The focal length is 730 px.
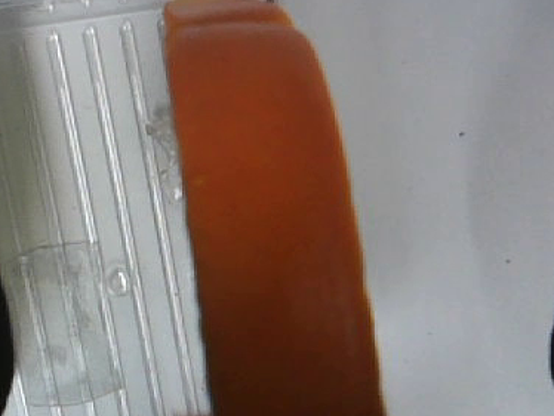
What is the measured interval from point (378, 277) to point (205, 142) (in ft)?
0.486

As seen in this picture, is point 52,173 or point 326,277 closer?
point 326,277

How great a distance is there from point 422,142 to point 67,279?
117 millimetres

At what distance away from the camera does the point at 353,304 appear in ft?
0.270

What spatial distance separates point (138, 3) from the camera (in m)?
0.206

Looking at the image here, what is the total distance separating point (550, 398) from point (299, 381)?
17.0 cm

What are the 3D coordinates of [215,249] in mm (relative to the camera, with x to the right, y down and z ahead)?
(-7, 4, 79)

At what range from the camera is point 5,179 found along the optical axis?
225 mm

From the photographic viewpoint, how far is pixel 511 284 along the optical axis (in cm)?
21.8

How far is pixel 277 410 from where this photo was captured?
0.265 ft

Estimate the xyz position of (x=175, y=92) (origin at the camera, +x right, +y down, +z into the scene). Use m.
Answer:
(-0.012, -0.014, 0.085)

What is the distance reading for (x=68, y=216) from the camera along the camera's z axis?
227mm

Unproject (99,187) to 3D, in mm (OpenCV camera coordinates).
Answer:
(-54, -6, 223)

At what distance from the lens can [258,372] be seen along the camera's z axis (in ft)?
0.263

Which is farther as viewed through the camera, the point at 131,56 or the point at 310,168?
the point at 131,56

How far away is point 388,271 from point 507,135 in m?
0.053

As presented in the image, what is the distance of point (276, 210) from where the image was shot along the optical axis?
0.081m

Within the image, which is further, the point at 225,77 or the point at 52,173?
the point at 52,173

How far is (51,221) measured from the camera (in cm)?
22.8

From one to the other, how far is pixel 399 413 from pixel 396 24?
11.8 cm

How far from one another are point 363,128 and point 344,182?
128mm
